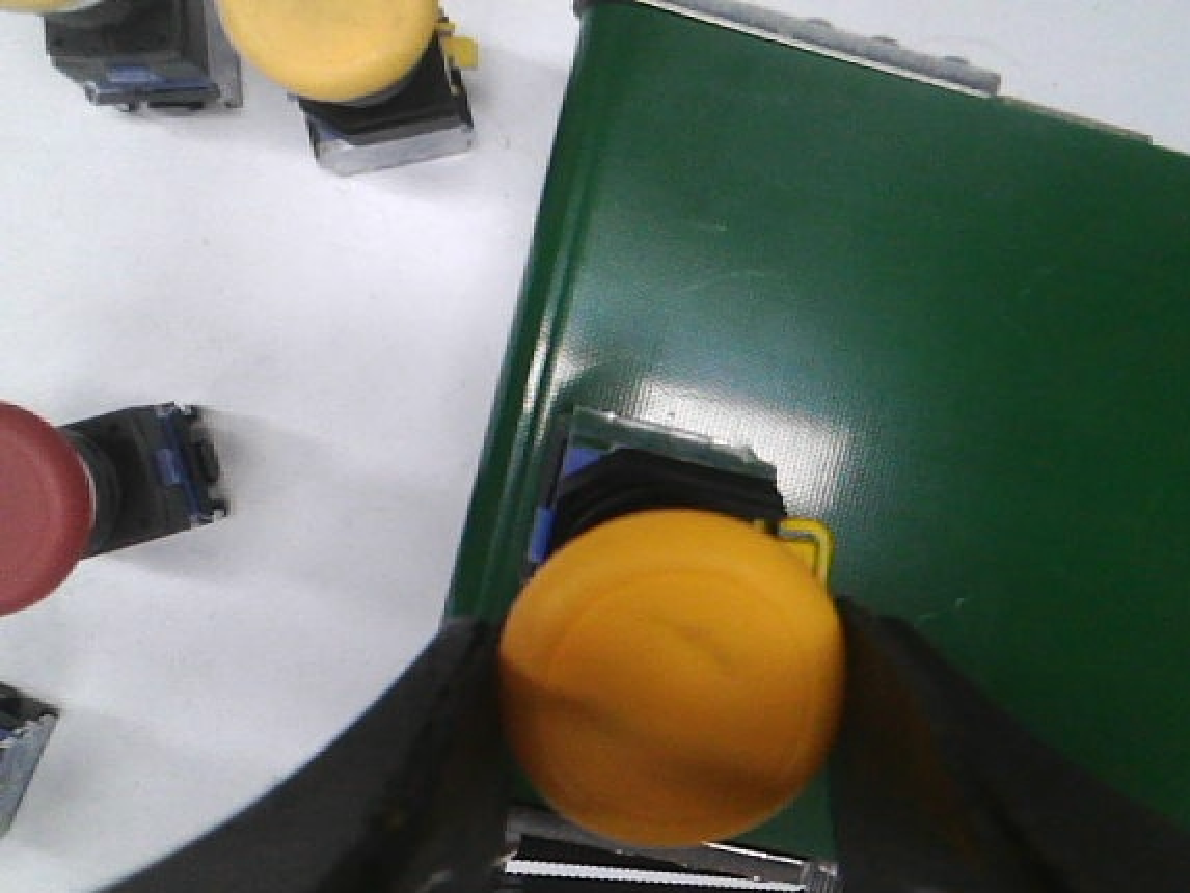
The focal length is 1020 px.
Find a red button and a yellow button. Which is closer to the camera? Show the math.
Red button: at (44, 478), depth ~ 17.7 cm
Yellow button: at (671, 653), depth ~ 10.9 cm
Comparison: 10.9 < 17.7
Closer: yellow button
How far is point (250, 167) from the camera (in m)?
0.25
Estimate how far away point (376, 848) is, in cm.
6.9
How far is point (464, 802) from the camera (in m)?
0.08
